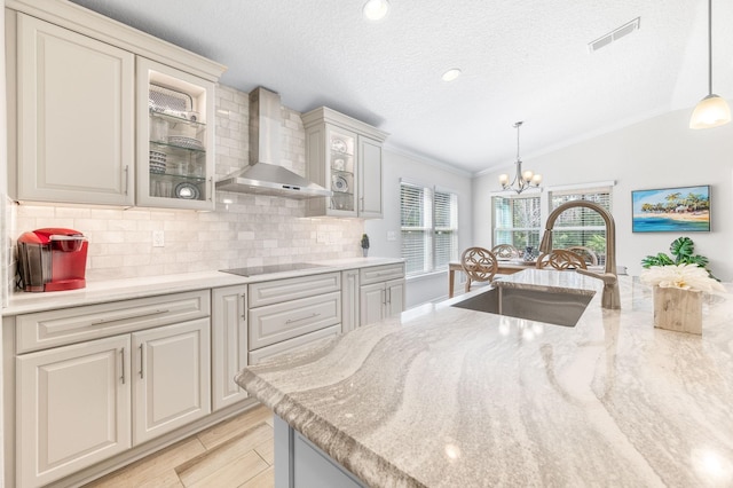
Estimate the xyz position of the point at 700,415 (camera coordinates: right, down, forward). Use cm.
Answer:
(56, 29, 52)

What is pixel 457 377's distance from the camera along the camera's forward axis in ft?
2.21

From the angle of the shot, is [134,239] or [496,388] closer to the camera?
[496,388]

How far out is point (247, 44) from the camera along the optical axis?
215 cm

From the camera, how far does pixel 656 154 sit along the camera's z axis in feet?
15.3

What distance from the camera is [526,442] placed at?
46cm

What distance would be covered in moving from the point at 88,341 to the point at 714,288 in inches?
96.2

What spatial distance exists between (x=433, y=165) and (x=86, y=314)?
4.66 meters

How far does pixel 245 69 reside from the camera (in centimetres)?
240

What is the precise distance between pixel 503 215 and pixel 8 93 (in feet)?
20.9

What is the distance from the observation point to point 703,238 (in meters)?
4.38

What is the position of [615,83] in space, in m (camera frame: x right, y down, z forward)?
(2.93, -1.89, 3.65)

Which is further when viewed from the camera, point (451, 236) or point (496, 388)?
point (451, 236)

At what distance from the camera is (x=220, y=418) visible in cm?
205

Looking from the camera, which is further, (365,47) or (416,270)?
(416,270)

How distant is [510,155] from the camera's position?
5613 millimetres

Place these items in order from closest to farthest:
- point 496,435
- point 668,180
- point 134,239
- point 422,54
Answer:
point 496,435, point 134,239, point 422,54, point 668,180

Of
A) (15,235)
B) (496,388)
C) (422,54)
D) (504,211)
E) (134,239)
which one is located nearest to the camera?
(496,388)

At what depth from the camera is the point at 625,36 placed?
9.21 feet

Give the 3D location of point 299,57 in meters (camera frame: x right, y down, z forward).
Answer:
(-0.51, -1.41, 2.35)

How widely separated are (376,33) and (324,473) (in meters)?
2.56

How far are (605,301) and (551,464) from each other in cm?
107

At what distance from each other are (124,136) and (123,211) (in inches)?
20.2
